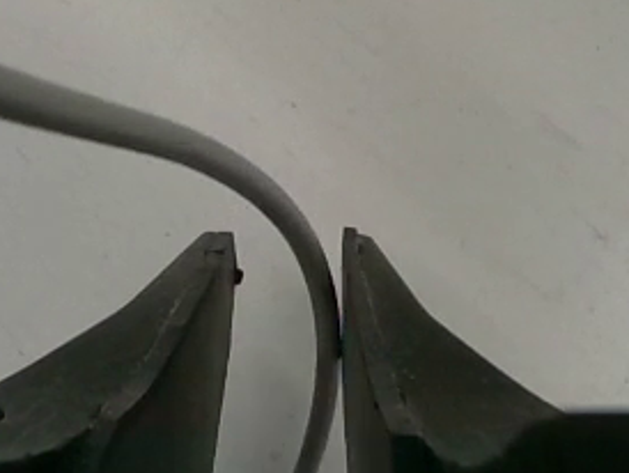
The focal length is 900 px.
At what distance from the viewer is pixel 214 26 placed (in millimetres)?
222

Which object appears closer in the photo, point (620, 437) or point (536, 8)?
point (620, 437)

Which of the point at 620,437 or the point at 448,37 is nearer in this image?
the point at 620,437

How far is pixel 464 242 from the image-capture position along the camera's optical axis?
7.50 inches

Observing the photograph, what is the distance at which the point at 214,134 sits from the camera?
0.21m

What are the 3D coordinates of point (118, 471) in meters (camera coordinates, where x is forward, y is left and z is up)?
(0.076, 0.016, -0.019)

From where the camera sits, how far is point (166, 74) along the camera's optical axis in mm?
219

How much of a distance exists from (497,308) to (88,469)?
12.9 cm

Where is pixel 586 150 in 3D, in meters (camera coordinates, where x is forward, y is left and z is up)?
(0.194, -0.059, 0.019)

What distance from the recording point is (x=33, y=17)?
9.14 inches

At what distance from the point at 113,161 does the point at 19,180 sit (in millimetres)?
23

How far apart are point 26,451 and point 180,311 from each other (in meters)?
0.05

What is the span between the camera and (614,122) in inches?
7.69

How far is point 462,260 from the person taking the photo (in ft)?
0.62

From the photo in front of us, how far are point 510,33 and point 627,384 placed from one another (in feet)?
0.28

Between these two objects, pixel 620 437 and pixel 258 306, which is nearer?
pixel 620 437

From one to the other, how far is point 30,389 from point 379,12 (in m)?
0.15

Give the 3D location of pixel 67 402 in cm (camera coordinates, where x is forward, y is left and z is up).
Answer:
(8.1, 2.2, -1.5)

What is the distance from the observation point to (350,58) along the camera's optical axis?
0.21 m

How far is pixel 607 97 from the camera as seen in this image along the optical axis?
0.648 ft

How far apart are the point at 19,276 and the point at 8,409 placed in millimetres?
132
